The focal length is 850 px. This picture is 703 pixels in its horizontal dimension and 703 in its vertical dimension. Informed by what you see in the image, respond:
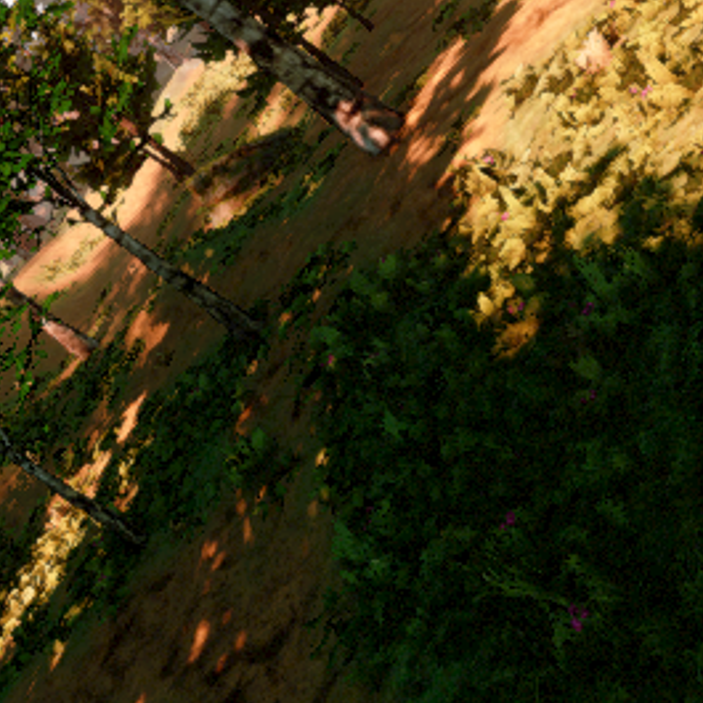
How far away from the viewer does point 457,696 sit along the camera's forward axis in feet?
19.3

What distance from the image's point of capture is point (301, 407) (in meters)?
10.3

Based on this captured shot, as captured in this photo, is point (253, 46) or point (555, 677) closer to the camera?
point (555, 677)

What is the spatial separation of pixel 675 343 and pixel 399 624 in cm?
275

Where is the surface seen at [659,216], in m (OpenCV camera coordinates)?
(2.16, -1.04, 6.63)

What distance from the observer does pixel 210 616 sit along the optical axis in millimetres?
9368

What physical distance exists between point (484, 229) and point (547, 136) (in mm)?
1132

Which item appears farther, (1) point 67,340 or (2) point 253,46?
(1) point 67,340

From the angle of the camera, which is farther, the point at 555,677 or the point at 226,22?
the point at 226,22

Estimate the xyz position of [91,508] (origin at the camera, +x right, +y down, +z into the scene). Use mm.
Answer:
(-3511, 2056, 11431)

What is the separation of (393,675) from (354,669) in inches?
16.8

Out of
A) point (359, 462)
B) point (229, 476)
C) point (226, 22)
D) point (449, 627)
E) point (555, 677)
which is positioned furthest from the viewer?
point (226, 22)

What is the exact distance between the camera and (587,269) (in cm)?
624

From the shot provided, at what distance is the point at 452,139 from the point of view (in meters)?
11.0

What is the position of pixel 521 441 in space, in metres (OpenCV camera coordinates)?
(1.13, 0.57, 6.56)

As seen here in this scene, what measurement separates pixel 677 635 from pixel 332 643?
11.1 ft

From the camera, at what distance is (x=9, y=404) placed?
25.5 metres

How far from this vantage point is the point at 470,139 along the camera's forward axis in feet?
34.3

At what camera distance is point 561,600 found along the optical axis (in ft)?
16.3

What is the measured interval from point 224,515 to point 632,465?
615 cm

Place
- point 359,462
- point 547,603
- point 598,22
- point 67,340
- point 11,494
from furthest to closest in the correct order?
point 67,340 → point 11,494 → point 598,22 → point 359,462 → point 547,603

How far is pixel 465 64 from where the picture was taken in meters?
12.3

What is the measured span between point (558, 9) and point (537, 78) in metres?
1.45
